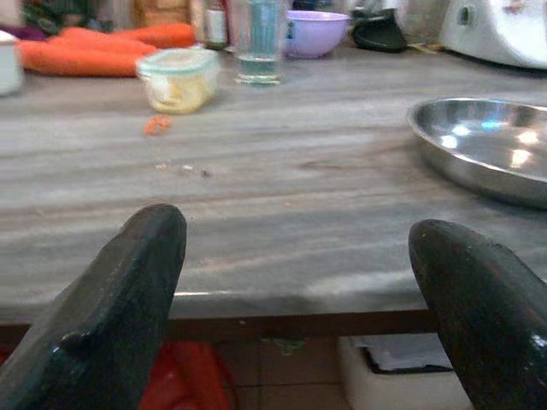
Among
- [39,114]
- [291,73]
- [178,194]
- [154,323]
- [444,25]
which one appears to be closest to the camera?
[154,323]

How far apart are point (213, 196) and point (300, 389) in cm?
78.1

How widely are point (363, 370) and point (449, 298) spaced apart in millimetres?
670

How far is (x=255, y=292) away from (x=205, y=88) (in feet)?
0.799

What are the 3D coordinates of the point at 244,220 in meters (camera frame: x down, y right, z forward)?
(0.009, -0.019, 0.190)

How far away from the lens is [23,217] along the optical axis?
7.51 inches

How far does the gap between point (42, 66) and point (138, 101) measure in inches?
6.48

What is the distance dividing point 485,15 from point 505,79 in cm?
12.6

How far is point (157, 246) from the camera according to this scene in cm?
7.8

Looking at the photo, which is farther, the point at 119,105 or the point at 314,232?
the point at 119,105

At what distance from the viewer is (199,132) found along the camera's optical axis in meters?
0.294

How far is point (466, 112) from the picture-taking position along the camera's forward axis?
0.940 ft

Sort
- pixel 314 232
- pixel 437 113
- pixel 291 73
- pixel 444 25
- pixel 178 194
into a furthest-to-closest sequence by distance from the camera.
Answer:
1. pixel 444 25
2. pixel 291 73
3. pixel 437 113
4. pixel 178 194
5. pixel 314 232

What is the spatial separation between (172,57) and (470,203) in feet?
0.937

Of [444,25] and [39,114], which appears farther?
[444,25]

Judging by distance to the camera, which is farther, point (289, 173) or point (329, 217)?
point (289, 173)

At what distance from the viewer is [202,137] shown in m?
0.285

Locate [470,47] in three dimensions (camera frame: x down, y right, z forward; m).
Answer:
(-0.259, 0.316, 0.569)

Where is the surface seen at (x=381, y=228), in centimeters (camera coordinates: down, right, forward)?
(1.3, 5.5, 18.6)

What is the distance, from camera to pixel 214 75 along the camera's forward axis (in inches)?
13.51

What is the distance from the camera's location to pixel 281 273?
0.158 metres

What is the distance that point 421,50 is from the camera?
2.057 feet

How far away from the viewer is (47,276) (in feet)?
0.505
